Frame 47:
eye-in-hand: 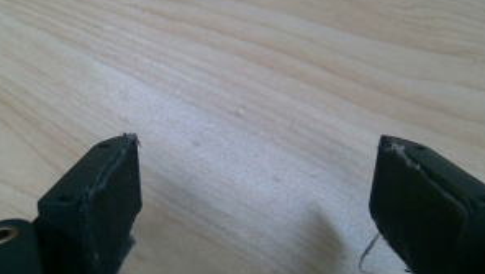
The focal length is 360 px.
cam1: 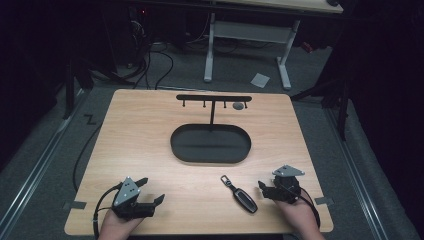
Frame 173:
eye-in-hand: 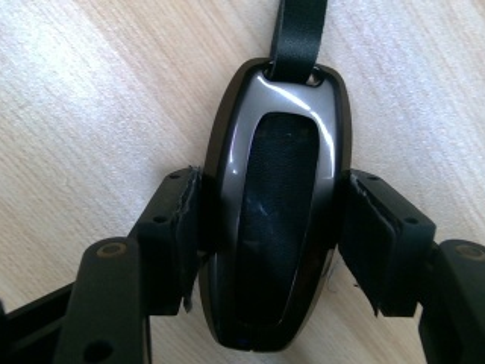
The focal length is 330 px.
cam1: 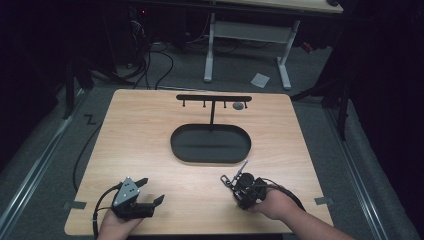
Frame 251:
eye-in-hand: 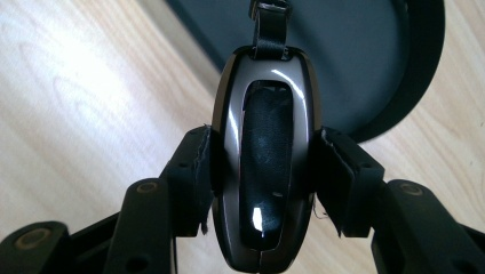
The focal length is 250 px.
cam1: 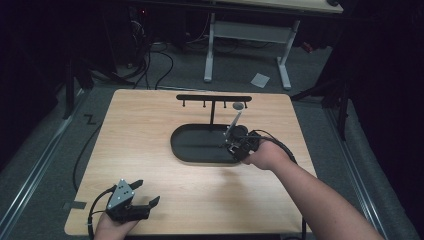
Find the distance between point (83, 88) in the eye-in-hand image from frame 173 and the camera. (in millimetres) 103
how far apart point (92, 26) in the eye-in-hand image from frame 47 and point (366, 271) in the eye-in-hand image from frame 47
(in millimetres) 137
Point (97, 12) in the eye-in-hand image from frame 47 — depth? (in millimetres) 148
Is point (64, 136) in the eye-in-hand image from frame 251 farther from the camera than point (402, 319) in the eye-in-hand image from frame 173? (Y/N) Y.
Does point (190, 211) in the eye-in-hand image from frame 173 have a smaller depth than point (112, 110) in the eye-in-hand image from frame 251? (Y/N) Y.
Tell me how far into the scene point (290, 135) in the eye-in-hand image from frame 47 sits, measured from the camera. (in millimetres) 132
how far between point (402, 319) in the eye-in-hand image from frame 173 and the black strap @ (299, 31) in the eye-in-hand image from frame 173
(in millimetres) 107
